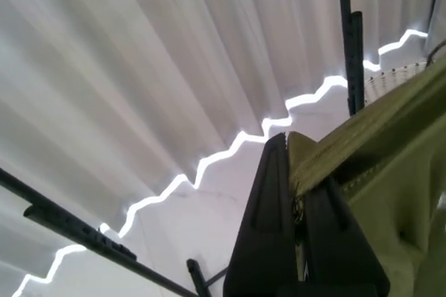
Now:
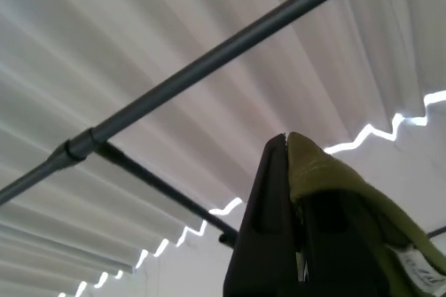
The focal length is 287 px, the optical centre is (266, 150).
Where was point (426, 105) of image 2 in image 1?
[288, 108]
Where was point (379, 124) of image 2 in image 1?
[250, 129]
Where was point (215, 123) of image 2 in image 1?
[60, 127]
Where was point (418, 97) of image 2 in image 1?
[279, 99]
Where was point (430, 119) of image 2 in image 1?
[293, 119]
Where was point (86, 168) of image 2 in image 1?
out of view
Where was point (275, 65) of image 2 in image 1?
[128, 57]
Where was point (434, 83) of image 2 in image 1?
[291, 87]
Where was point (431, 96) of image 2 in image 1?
[290, 101]
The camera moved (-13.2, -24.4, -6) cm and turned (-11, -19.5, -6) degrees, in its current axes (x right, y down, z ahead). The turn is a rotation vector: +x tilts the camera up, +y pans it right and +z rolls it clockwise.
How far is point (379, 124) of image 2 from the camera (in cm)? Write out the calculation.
Same point in image 1: (250, 129)
Lens distortion: small
Corrected for the turn = (250, 129) rotated by (11, 19.5, 6) degrees = (357, 73)
Disparity in y = 73 - 124 = -51 px
Pixels from centre = 73 - 150 = -77 px
Depth = (focal length * move down - pixels from centre * move ahead) / disparity = (287 * (-24.4) - (-77) * (-6)) / (-51) = (-7002.8 - 462) / (-51) = -7464.8 / (-51) = 146.4 cm
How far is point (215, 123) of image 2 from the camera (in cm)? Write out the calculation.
Same point in image 1: (60, 127)
Lens distortion: small
Corrected for the turn = (60, 127) rotated by (11, 19.5, 6) degrees = (184, 63)
Disparity in y = 63 - 123 = -60 px
Pixels from centre = 63 - 150 = -87 px
Depth = (focal length * move down - pixels from centre * move ahead) / disparity = (287 * (-24.4) - (-87) * (-6)) / (-60) = (-7002.8 - 522) / (-60) = -7524.8 / (-60) = 125.4 cm
